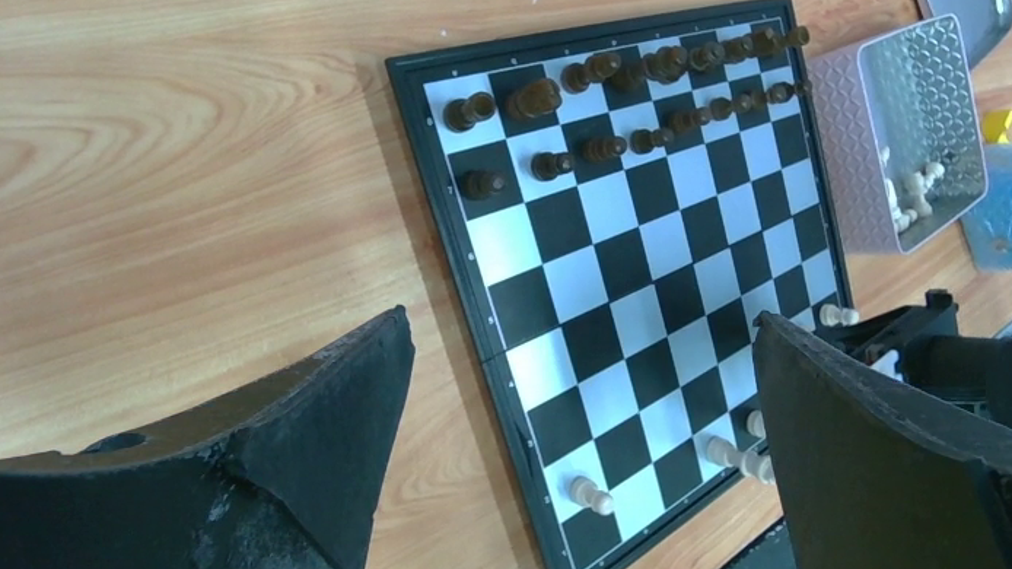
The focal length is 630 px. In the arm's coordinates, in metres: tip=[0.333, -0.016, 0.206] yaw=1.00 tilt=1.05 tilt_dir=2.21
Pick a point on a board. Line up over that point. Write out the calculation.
Board: pixel (621, 264)
Spot straight below the gripper: (372, 298)
Offset right in the picture ~ 0.142 m
Offset up in the picture ~ 0.021 m
Picture right, in the arm's axes = (cos(yaw), sin(yaw)) = (cos(1.00), sin(1.00)) = (0.540, 0.841)
Picture up, in the arm's axes = (-sin(yaw), cos(yaw)) = (-0.841, 0.540)
Move = offset right * picture right + offset up * picture up = 0.142 * (0.540, 0.841) + 0.021 * (-0.841, 0.540) = (0.059, 0.131) m
Goal = tip + move = (0.333, -0.016) + (0.059, 0.131) = (0.392, 0.115) m
Length of the move = sqrt(0.059**2 + 0.131**2) = 0.144 m
Lined up to begin with (within 0.02 m)? 0.144 >= 0.02, so no
